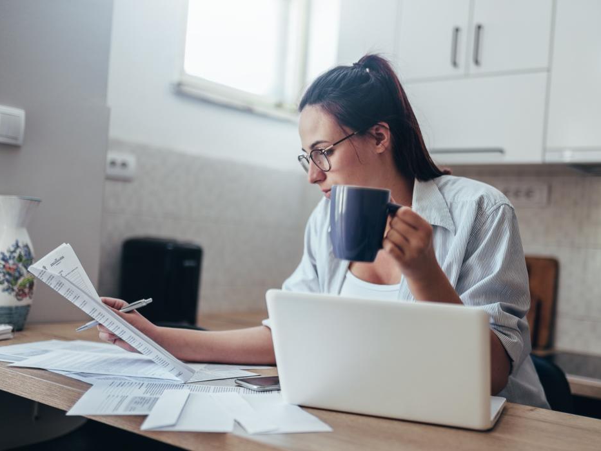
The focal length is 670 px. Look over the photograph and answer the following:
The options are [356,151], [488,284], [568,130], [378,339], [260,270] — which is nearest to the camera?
[378,339]

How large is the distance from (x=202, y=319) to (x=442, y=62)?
1236 mm

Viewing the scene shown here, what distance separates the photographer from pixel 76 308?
177cm

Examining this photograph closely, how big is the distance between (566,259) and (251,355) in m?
1.53

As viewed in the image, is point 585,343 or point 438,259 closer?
point 438,259

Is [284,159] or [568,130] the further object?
[284,159]

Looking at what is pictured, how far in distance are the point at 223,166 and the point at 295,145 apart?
47 centimetres

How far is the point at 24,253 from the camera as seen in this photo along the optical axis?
5.03ft

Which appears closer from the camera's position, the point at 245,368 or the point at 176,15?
the point at 245,368

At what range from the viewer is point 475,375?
30.8 inches

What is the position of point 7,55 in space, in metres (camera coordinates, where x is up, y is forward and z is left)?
(0.40, 1.62, 0.69)

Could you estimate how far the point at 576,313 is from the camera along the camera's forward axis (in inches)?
92.5

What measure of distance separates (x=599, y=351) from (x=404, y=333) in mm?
1797

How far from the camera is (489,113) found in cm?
220

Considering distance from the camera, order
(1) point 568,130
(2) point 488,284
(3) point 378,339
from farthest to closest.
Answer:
(1) point 568,130 → (2) point 488,284 → (3) point 378,339

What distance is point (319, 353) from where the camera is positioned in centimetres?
86

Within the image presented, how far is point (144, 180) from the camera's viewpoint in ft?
7.53

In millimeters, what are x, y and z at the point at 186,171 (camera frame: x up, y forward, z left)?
(195, 2425, 411)

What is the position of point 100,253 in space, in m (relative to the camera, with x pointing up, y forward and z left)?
(-0.09, 2.18, 0.64)

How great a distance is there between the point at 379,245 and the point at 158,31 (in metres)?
1.73

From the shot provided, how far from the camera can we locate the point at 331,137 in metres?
1.35

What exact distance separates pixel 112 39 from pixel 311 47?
40.3 inches

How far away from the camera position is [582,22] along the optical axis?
204 centimetres
